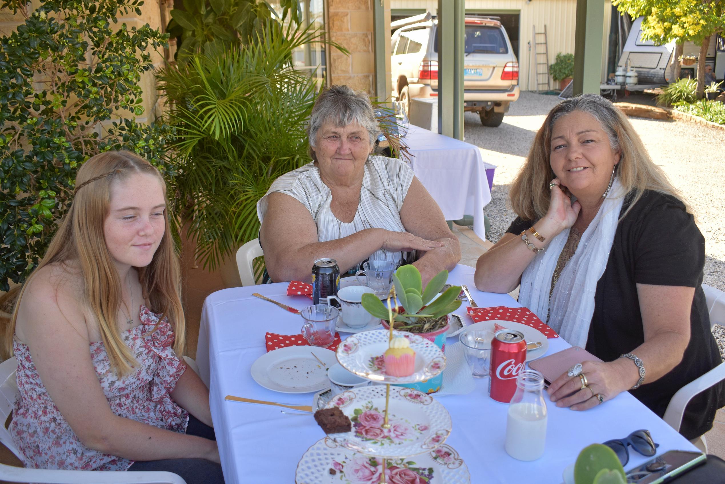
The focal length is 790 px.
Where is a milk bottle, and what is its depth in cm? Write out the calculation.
Location: (527, 418)
Opposite edges: (523, 460), (531, 369)
Size in pixels = √((531 - 523)² + (460 - 369)²) = 91 px
Actual size ≈ 15.7 cm
Depth = focal length × actual size / size in pixels = 790 × 15.7 / 91 = 136.3 cm
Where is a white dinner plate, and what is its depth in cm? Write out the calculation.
Location: (294, 369)
Opposite edges: (251, 373), (336, 362)
Size in pixels = √((336 - 251)² + (373 - 362)²) = 86 px
Actual size ≈ 17.9 cm
Depth = focal length × actual size / size in pixels = 790 × 17.9 / 86 = 164.4 cm
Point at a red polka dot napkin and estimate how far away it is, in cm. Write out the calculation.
Location: (511, 316)
Opposite edges: (467, 308), (558, 335)
Size in pixels = √((558 - 467)² + (335 - 308)²) = 95 px
Actual size ≈ 23.3 cm
Depth = focal length × actual size / size in pixels = 790 × 23.3 / 95 = 193.8 cm
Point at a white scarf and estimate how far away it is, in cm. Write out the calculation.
Location: (573, 274)
Opposite edges: (549, 325), (618, 181)
Size in pixels = √((618 - 549)² + (325 - 181)²) = 160 px
Actual size ≈ 40.6 cm
Depth = focal length × actual size / size in pixels = 790 × 40.6 / 160 = 200.5 cm
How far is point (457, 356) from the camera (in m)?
1.711
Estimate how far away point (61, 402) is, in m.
1.619
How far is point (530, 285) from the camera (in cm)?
216.7
